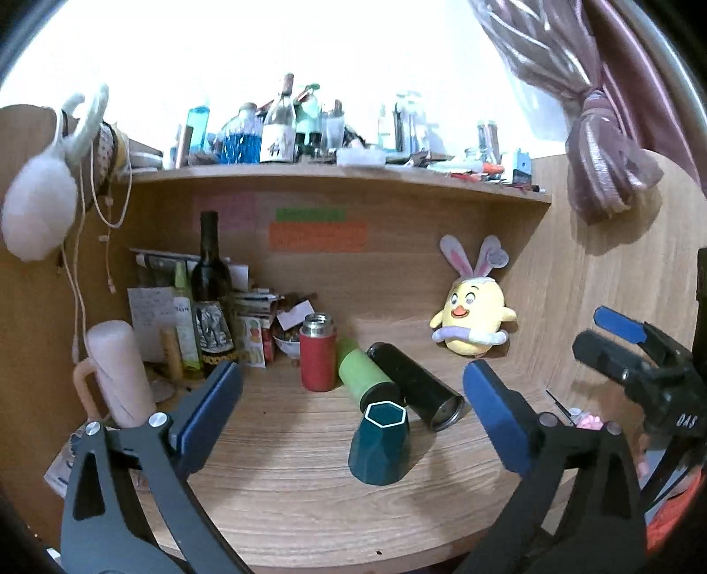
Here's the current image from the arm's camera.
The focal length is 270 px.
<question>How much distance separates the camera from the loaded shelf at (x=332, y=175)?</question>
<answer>0.343 m.</answer>
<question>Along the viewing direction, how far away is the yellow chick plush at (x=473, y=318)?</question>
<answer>0.523 m.</answer>
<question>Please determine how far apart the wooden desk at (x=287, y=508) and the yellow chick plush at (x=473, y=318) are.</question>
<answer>0.480 m.</answer>
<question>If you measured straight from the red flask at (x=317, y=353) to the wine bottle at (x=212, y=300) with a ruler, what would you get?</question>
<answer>0.185 m.</answer>
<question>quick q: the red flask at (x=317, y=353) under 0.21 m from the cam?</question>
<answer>No.</answer>
